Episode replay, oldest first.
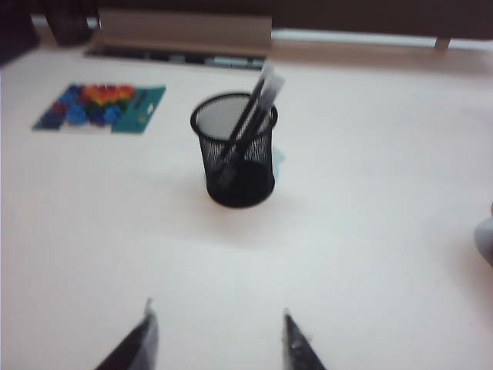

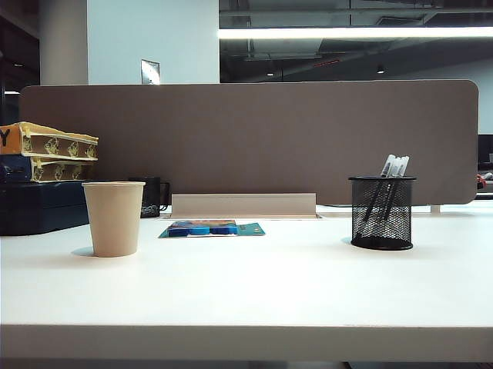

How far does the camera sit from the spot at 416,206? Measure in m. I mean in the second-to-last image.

0.393

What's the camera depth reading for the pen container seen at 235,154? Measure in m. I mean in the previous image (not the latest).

0.350

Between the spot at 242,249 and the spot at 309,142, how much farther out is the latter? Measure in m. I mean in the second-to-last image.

0.122

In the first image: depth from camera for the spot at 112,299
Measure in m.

0.330

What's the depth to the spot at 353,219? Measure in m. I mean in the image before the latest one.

0.384

